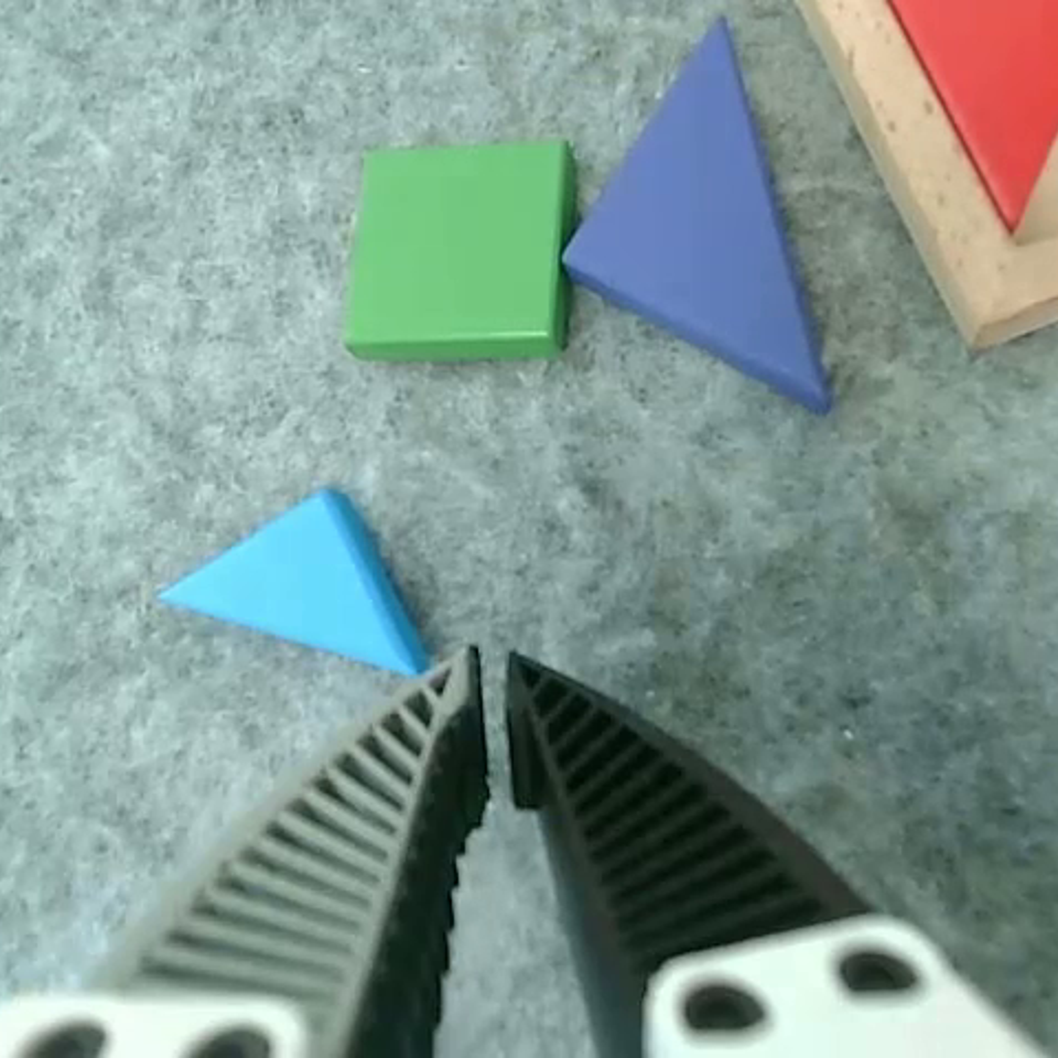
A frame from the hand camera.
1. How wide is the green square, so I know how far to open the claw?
about 3.5 cm
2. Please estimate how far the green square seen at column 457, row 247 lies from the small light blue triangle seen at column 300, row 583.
about 5.9 cm
